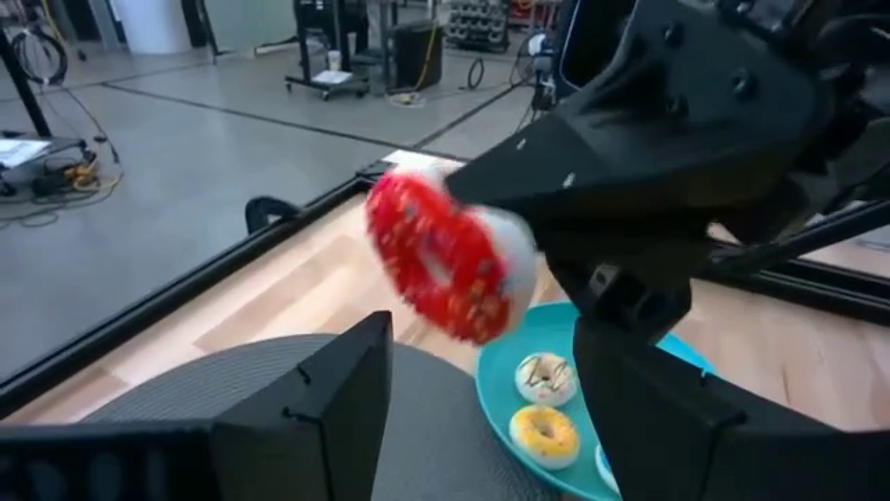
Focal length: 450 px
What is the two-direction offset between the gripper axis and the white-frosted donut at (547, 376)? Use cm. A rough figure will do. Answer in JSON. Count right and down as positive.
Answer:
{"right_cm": 7, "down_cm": 16}
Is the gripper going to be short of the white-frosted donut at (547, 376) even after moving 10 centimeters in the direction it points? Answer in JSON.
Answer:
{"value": true}
